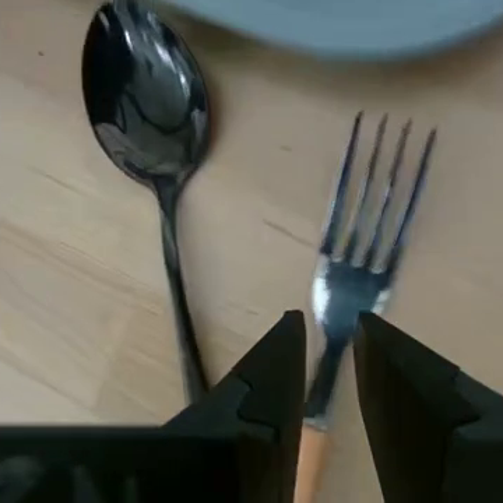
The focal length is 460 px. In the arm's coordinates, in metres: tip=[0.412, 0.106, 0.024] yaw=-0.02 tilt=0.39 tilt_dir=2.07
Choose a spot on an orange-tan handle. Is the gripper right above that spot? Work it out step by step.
Orange-tan handle: at (315, 439)
Going straight down, the gripper lands at: (346, 310)
Offset right in the image ≈ -0.010 m
Offset up in the image ≈ -0.042 m
Image right, in the arm's axes = (cos(yaw), sin(yaw)) = (cos(-0.02), sin(-0.02)) = (1.000, -0.020)
Image up, in the arm's axes = (-sin(yaw), cos(yaw)) = (0.020, 1.000)
Move = offset right × image right + offset up × image up = -0.010 × (1.000, -0.020) + (-0.042) × (0.020, 1.000) = (-0.011, -0.042) m
Target = tip + move = (0.412, 0.106) + (-0.011, -0.042) = (0.401, 0.064) m
Distance to move = √((-0.011)² + (-0.042)²) = 0.043 m
Lined up (within 0.02 m)? 0.043 ≥ 0.02, so no
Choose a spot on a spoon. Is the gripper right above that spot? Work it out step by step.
Spoon: at (144, 88)
Going straight down, the gripper lands at: (346, 310)
Offset right in the image ≈ -0.061 m
Offset up in the image ≈ 0.068 m
Image right, in the arm's axes = (cos(yaw), sin(yaw)) = (cos(-0.02), sin(-0.02)) = (1.000, -0.020)
Image up, in the arm's axes = (-sin(yaw), cos(yaw)) = (0.020, 1.000)
Move = offset right × image right + offset up × image up = -0.061 × (1.000, -0.020) + 0.068 × (0.020, 1.000) = (-0.060, 0.069) m
Target = tip + move = (0.412, 0.106) + (-0.060, 0.069) = (0.352, 0.175) m
Distance to move = √((-0.060)² + 0.069²) = 0.091 m
Lined up (within 0.02 m)? 0.091 ≥ 0.02, so no
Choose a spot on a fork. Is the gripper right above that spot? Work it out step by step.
Fork: at (355, 274)
Going straight down, the gripper lands at: (346, 310)
Offset right in the image ≈ 0.003 m
Offset up in the image ≈ 0.011 m
Image right, in the arm's axes = (cos(yaw), sin(yaw)) = (cos(-0.02), sin(-0.02)) = (1.000, -0.020)
Image up, in the arm's axes = (-sin(yaw), cos(yaw)) = (0.020, 1.000)
Move = offset right × image right + offset up × image up = 0.003 × (1.000, -0.020) + 0.011 × (0.020, 1.000) = (0.003, 0.011) m
Target = tip + move = (0.412, 0.106) + (0.003, 0.011) = (0.415, 0.117) m
Distance to move = √(0.003² + 0.011²) = 0.011 m
Lined up (within 0.02 m)? 0.011 < 0.02, so yes
